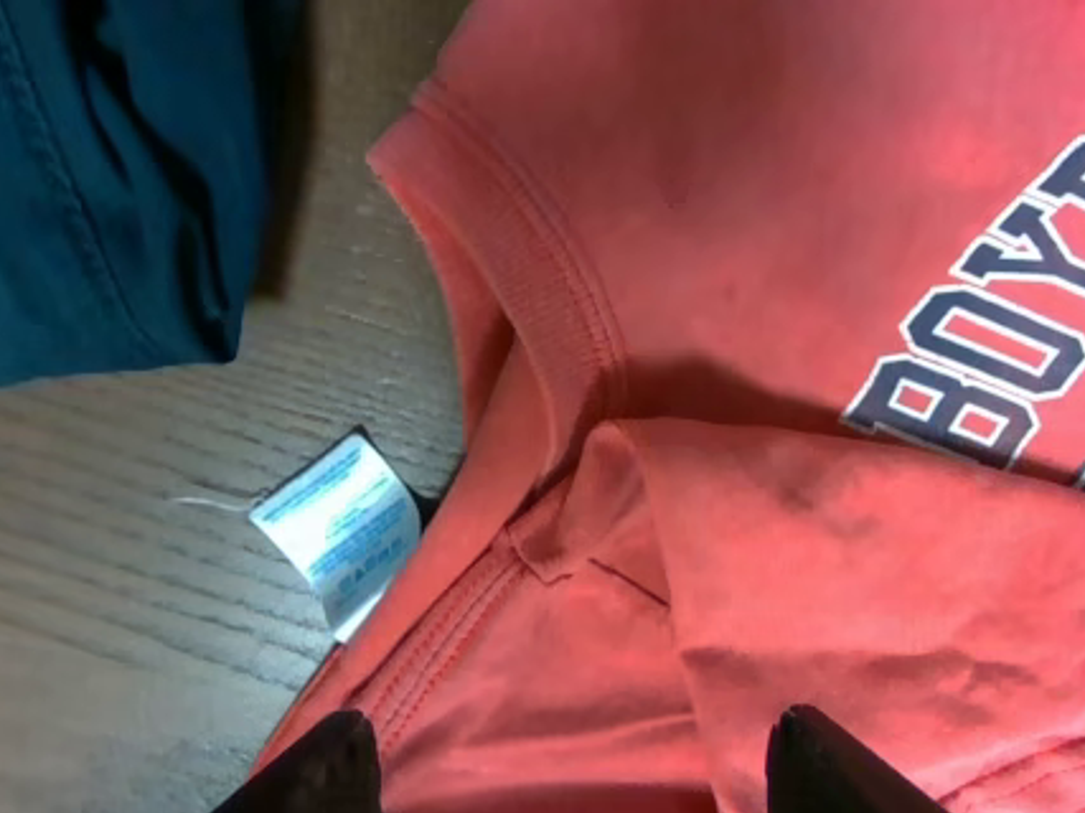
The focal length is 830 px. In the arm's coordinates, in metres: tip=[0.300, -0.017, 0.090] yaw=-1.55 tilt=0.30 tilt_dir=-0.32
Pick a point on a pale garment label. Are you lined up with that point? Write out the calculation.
Pale garment label: pixel (341, 519)
Where the gripper would land: (531, 548)
Error right in the picture ≈ -0.043 m
Error up in the picture ≈ 0.002 m
Picture right, in the arm's axes = (cos(yaw), sin(yaw)) = (cos(-1.55), sin(-1.55)) = (0.021, -1.000)
Picture up, in the arm's axes = (-sin(yaw), cos(yaw)) = (1.000, 0.021)
Move = error right * picture right + error up * picture up = -0.043 * (0.021, -1.000) + 0.002 * (1.000, 0.021) = (0.001, 0.043) m
Goal = tip + move = (0.300, -0.017) + (0.001, 0.043) = (0.301, 0.026) m
Length of the move = sqrt(0.001^2 + 0.043^2) = 0.043 m
Lined up (within 0.02 m)? 0.043 >= 0.02, so no
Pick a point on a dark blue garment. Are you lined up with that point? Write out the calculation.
Dark blue garment: pixel (24, 242)
Where the gripper would land: (531, 548)
Error right in the picture ≈ -0.087 m
Error up in the picture ≈ 0.061 m
Picture right, in the arm's axes = (cos(yaw), sin(yaw)) = (cos(-1.55), sin(-1.55)) = (0.021, -1.000)
Picture up, in the arm's axes = (-sin(yaw), cos(yaw)) = (1.000, 0.021)
Move = error right * picture right + error up * picture up = -0.087 * (0.021, -1.000) + 0.061 * (1.000, 0.021) = (0.059, 0.088) m
Goal = tip + move = (0.300, -0.017) + (0.059, 0.088) = (0.359, 0.071) m
Length of the move = sqrt(0.059^2 + 0.088^2) = 0.106 m
Lined up (within 0.02 m)? 0.106 >= 0.02, so no
